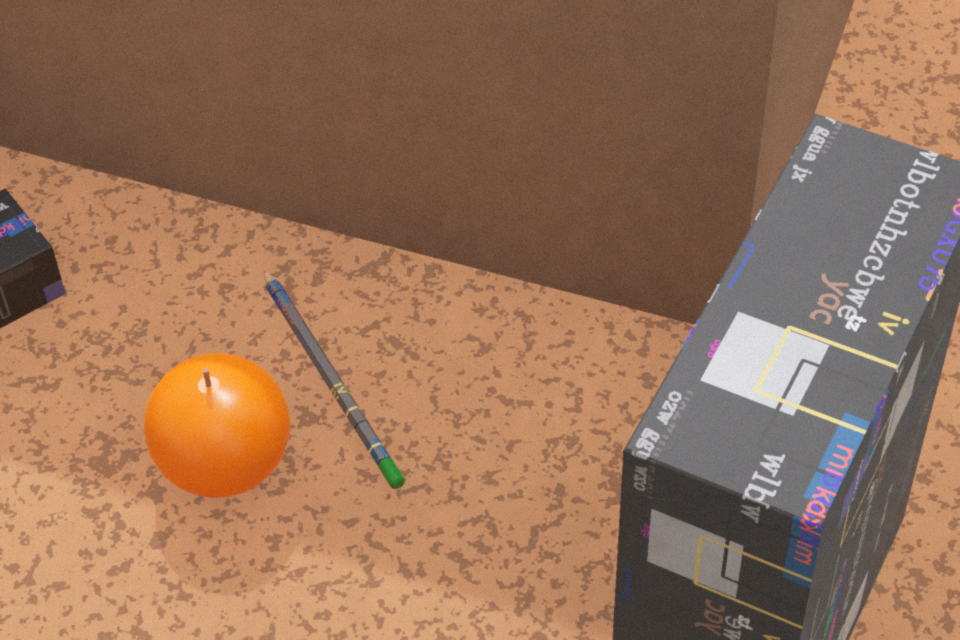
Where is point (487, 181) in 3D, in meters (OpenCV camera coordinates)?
(0.003, -0.062, 0.890)

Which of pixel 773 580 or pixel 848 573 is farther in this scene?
pixel 848 573

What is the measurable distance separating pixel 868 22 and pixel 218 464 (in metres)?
0.439

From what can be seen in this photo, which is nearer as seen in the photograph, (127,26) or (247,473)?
(247,473)

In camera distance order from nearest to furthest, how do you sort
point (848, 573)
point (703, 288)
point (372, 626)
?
point (848, 573), point (372, 626), point (703, 288)

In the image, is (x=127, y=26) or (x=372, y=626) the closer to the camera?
(x=372, y=626)

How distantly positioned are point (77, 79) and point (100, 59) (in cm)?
2.3

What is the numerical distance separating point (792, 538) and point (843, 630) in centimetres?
18.7

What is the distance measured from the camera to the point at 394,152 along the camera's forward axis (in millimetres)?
897

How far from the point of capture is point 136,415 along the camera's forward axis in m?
0.890

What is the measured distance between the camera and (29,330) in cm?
92.3

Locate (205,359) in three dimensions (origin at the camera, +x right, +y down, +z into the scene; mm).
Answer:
(-117, 17, 841)

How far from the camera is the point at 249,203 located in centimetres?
96.3

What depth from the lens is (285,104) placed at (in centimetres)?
89.8

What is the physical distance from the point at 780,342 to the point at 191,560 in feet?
1.042

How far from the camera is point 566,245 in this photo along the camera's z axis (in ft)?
2.968

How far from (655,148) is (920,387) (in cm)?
18.0

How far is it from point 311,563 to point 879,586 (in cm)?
23.9

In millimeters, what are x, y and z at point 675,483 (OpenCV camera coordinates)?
(60, 50, 608)

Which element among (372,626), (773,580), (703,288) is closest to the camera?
(773,580)

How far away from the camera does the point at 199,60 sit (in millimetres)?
896

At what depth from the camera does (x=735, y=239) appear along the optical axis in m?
0.862

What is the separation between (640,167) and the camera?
2.784 ft
